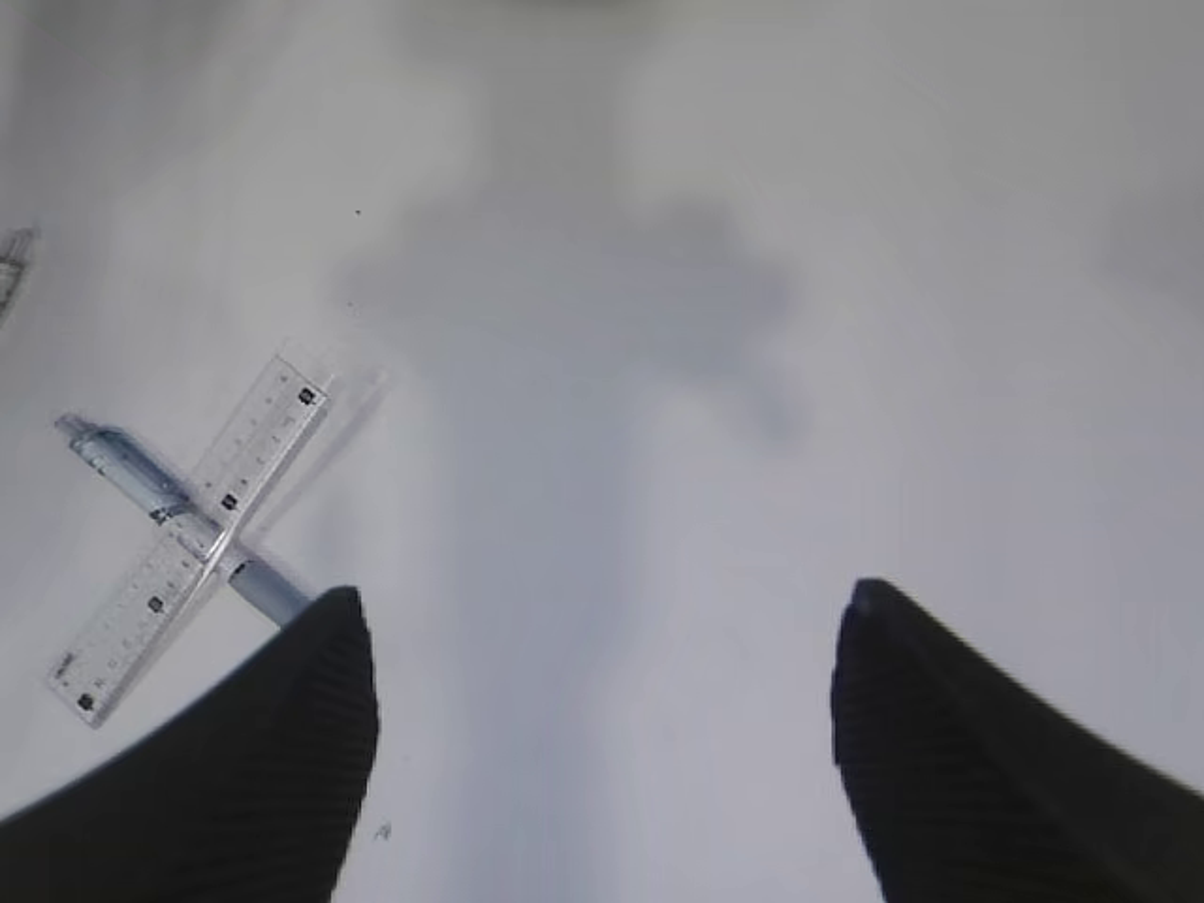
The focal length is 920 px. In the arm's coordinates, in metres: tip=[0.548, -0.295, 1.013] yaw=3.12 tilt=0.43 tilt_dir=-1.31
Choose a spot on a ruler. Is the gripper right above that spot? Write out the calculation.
Ruler: at (95, 672)
Going straight down, the gripper lands at: (661, 477)
Gap right in the picture ≈ -0.216 m
Gap up in the picture ≈ -0.074 m
Picture right, in the arm's axes = (cos(yaw), sin(yaw)) = (cos(3.12), sin(3.12)) = (-1.000, 0.022)
Picture up, in the arm's axes = (-sin(yaw), cos(yaw)) = (-0.022, -1.000)
Move = gap right × picture right + gap up × picture up = -0.216 × (-1.000, 0.022) + (-0.074) × (-0.022, -1.000) = (0.218, 0.069) m
Target = tip + move = (0.548, -0.295) + (0.218, 0.069) = (0.766, -0.226) m
Distance to move = √(0.218² + 0.069²) = 0.229 m
Lined up (within 0.02 m)? 0.229 ≥ 0.02, so no
